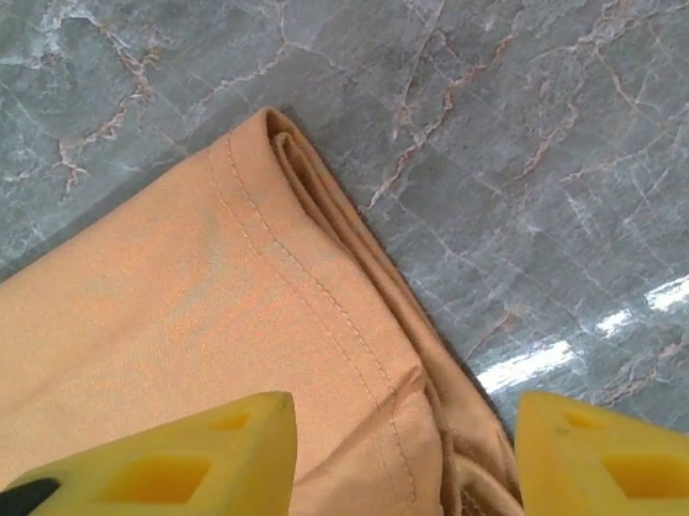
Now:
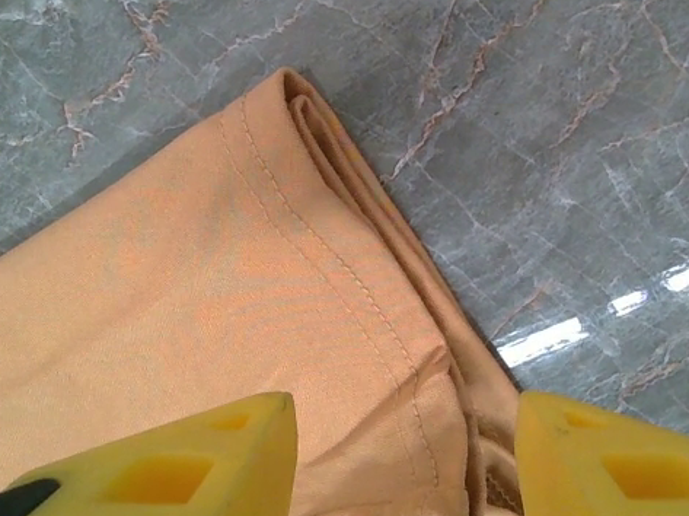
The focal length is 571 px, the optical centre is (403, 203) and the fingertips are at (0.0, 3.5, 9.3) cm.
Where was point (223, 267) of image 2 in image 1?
[209, 293]
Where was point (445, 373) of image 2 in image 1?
[421, 392]
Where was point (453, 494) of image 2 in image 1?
[429, 509]
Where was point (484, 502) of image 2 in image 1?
out of view
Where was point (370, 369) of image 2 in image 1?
[351, 389]
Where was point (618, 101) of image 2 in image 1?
[577, 135]
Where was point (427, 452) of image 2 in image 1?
[405, 469]
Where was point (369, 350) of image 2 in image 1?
[349, 371]
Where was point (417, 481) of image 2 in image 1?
[395, 498]
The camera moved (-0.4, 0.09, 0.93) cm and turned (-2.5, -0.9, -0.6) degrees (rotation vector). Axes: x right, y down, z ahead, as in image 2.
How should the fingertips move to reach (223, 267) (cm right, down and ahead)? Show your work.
Match in image 1: (209, 293)
Lens distortion: small
Corrected for the turn = (209, 293) rotated by (2.5, 0.9, 0.6) degrees = (219, 265)
Shift in x = 219 - 223 = -4 px, too small to triangulate
Estimated depth ≈ 14.4 cm
Right of the camera = (x - centre x) × depth / focal length = (223 - 403) × 14.4 / 571 = -4.5 cm
Down from the camera = (y - centre y) × depth / focal length = (267 - 203) × 14.4 / 571 = 1.6 cm
Offset = (right, down, depth) - fingertips = (-4.5, 1.6, 14.4) - (0.0, 3.5, 9.3) = (-4.5, -1.9, 5.1) cm
Would closing now pinch that exact spot? no
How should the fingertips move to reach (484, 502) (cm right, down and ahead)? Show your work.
Match in image 1: out of view, so can't triangulate
Estimated depth ≈ 14.5 cm
Right of the camera = (x - centre x) × depth / focal length = (484 - 403) × 14.5 / 571 = 2.1 cm
Down from the camera = (y - centre y) × depth / focal length = (502 - 203) × 14.5 / 571 = 7.6 cm
Offset = (right, down, depth) - fingertips = (2.1, 7.6, 14.5) - (0.0, 3.5, 9.3) = (2.1, 4.1, 5.2) cm
Would closing now pinch that exact spot? no
